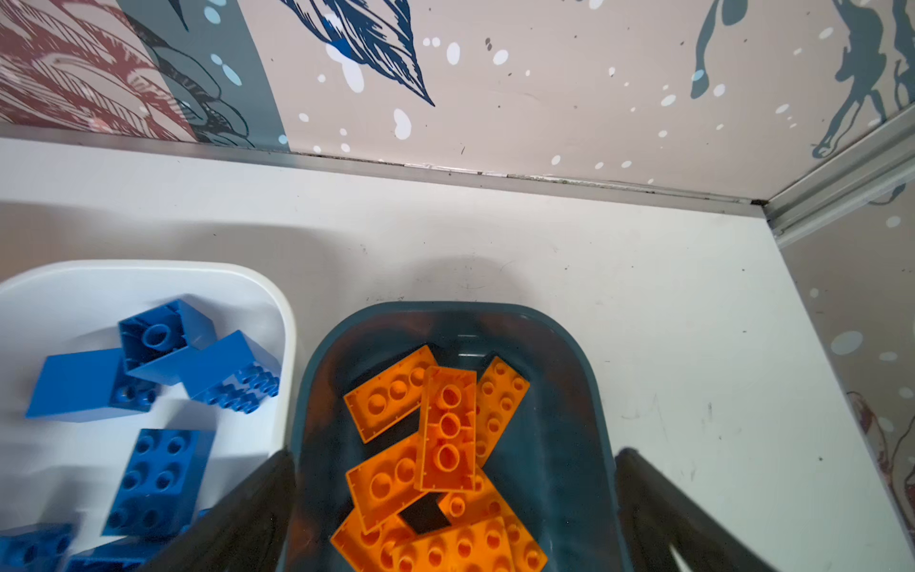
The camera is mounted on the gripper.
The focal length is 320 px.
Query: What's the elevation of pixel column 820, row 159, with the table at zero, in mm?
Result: ~46 mm
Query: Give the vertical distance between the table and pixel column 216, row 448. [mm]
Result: ~0 mm
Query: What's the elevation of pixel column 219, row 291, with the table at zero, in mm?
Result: ~46 mm
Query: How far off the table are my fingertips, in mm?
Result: ~139 mm
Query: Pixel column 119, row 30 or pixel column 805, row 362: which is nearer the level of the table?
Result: Pixel column 805, row 362
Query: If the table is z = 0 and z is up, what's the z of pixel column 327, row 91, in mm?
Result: ~43 mm
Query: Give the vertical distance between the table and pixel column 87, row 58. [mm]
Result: ~44 mm
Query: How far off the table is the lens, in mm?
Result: ~245 mm
